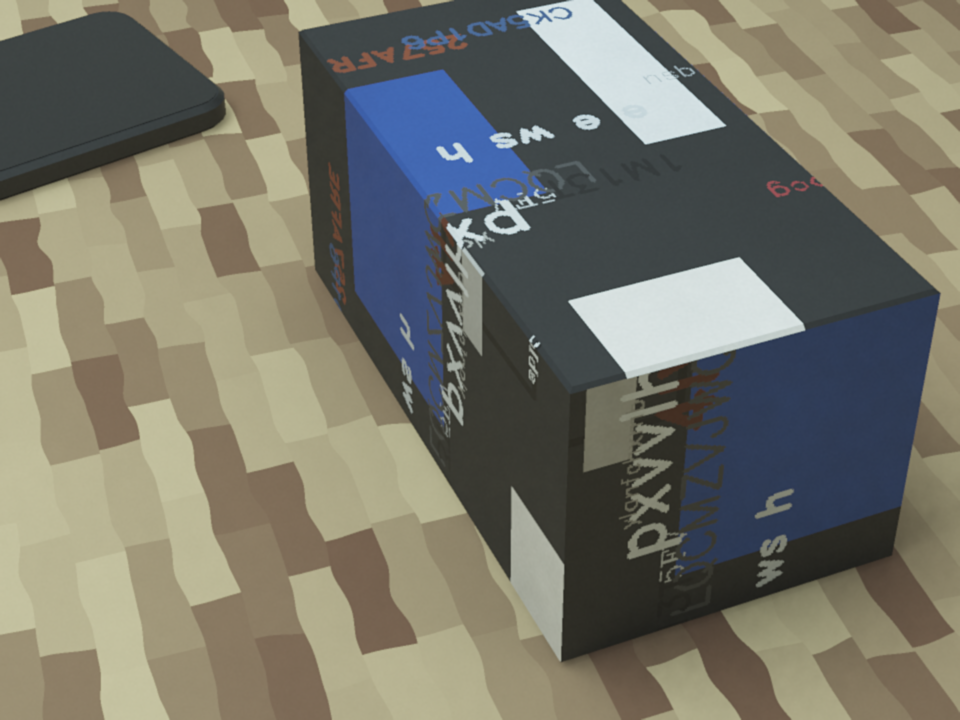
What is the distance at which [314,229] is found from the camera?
42.9 cm

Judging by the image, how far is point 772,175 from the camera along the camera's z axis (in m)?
0.350

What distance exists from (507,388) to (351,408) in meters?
0.078

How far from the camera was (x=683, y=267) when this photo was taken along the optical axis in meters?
0.325

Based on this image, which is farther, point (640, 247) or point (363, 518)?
point (363, 518)

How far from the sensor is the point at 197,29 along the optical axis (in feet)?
1.772

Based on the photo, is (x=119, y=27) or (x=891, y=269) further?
(x=119, y=27)

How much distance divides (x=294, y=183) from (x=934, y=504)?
0.189 m

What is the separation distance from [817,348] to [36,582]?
0.157m

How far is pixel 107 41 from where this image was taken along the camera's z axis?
516 mm

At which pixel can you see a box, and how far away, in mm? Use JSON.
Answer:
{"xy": [611, 310], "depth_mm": 314}

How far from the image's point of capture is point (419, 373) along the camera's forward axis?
37.6cm

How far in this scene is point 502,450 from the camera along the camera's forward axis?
337 millimetres

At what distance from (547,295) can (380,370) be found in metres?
0.094

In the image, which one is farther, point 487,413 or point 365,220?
point 365,220

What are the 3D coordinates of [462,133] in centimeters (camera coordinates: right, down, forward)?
(-0.4, -4.5, 36.3)

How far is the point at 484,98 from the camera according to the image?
14.72 inches

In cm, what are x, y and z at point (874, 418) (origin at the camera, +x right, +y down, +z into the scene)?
(7.2, 1.1, 33.2)
